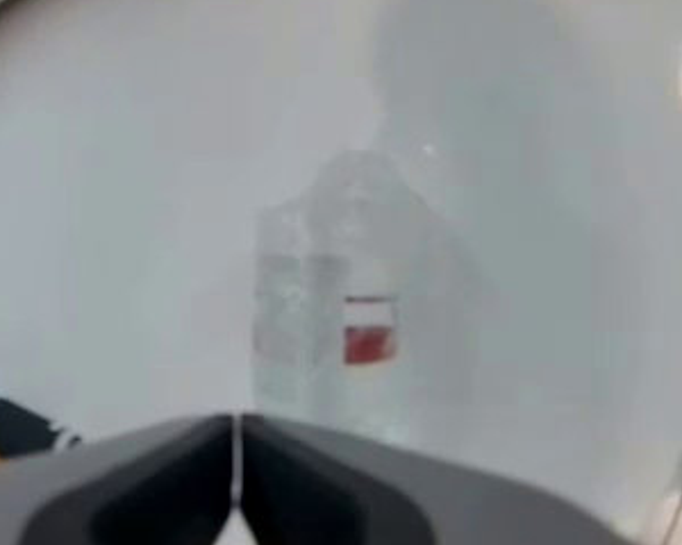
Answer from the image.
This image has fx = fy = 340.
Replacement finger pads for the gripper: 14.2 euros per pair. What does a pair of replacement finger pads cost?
A pair costs 14.2 euros.

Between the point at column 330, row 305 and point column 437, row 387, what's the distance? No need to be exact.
37 cm

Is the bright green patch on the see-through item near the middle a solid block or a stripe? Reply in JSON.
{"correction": "The patch isn't green; it is red, and it looks like a small solid block with a pale band above it."}

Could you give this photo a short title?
Gripper Over a Clear Object

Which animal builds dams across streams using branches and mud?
The beaver

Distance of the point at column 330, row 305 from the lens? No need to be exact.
51 cm

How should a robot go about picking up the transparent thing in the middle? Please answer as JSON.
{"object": "transparent item", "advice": "Approach slowly, since its edges are hard to see, and close gently so it doesn't get crushed."}

